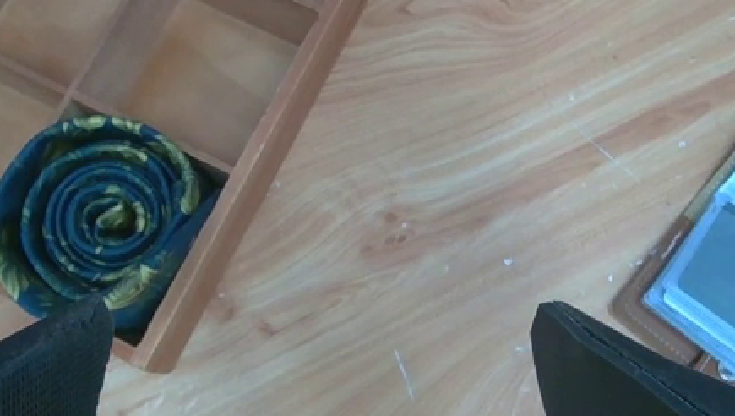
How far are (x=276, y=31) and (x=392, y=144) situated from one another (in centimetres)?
8.1

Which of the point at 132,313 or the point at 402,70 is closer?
the point at 132,313

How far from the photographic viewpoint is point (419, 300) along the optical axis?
34.1 centimetres

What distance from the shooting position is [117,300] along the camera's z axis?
27.1 centimetres

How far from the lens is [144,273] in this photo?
27.5 cm

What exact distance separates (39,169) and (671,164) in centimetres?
29.0

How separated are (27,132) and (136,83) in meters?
0.059

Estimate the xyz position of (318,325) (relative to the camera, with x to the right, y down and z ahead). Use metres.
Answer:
(-0.023, 0.054, 0.337)

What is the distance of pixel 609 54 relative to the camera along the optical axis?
0.372 metres

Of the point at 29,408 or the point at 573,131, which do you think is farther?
the point at 573,131

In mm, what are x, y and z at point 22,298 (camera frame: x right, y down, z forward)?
(-134, 35, 275)

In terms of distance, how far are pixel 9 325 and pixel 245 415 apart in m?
0.120

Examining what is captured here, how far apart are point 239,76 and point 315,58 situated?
0.055 metres

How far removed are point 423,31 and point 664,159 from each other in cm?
13.3

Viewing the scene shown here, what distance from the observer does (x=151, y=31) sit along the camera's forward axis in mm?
356

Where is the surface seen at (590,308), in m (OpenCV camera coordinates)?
(0.102, 0.046, 0.341)

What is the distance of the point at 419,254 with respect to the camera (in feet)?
1.135

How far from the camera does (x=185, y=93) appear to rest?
0.360 m

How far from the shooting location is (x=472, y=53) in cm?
37.2

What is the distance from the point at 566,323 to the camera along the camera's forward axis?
0.130 metres

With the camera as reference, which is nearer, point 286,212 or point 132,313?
point 132,313

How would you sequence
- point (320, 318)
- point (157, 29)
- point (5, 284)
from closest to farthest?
point (5, 284) < point (320, 318) < point (157, 29)

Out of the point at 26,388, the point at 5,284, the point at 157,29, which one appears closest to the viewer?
the point at 26,388
